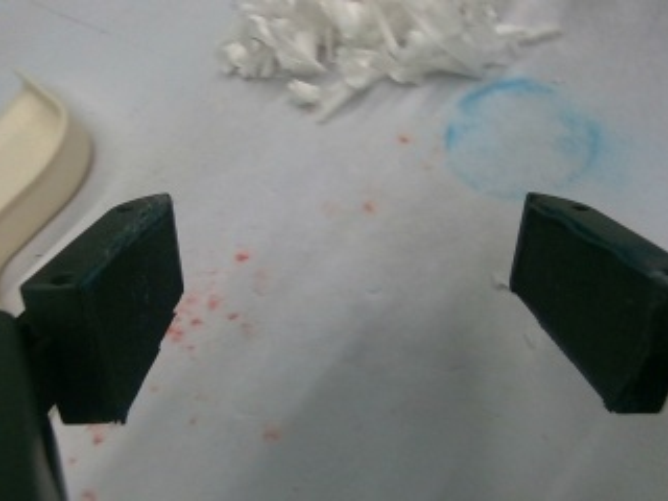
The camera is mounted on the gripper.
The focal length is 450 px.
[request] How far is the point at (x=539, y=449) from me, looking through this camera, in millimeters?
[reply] 106 millimeters.
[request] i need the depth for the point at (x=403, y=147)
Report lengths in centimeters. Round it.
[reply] 16 centimeters.
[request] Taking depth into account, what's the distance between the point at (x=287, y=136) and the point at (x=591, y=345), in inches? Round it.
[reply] 5 inches.
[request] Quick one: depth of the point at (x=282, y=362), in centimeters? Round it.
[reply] 13 centimeters.
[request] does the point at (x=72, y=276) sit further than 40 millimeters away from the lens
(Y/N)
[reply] Y.
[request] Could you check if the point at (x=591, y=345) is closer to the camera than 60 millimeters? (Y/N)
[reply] N.
